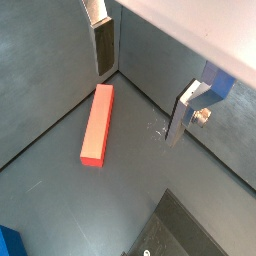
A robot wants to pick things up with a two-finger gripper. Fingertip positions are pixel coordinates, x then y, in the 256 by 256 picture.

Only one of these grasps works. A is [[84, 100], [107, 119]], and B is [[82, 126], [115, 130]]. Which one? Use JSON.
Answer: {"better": "B", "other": "finger_hits_object"}

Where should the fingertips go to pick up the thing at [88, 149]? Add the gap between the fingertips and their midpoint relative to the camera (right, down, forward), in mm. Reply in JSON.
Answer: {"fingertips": [[86, 122], [113, 125]], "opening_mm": 63, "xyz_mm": [-56, -8, 349]}

